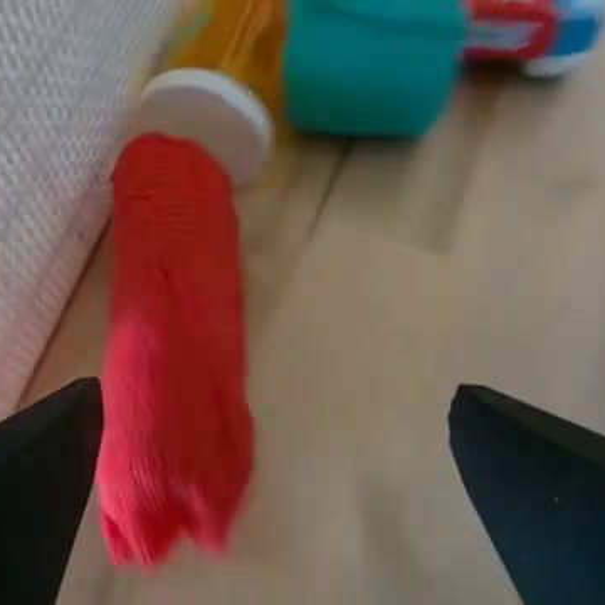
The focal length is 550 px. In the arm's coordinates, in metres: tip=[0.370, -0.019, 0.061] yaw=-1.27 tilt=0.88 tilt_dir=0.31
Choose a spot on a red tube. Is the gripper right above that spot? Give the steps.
Red tube: at (175, 390)
Going straight down, the gripper lands at: (262, 474)
Offset right in the picture ≈ -0.023 m
Offset up in the picture ≈ 0.010 m
Picture right, in the arm's axes = (cos(yaw), sin(yaw)) = (cos(-1.27), sin(-1.27)) = (0.296, -0.955)
Picture up, in the arm's axes = (-sin(yaw), cos(yaw)) = (0.955, 0.296)
Move = offset right · picture right + offset up · picture up = -0.023 · (0.296, -0.955) + 0.010 · (0.955, 0.296) = (0.003, 0.025) m
Goal = tip + move = (0.370, -0.019) + (0.003, 0.025) = (0.373, 0.006) m
Distance to move = √(0.003² + 0.025²) = 0.025 m
Lined up (within 0.02 m)? 0.025 ≥ 0.02, so no
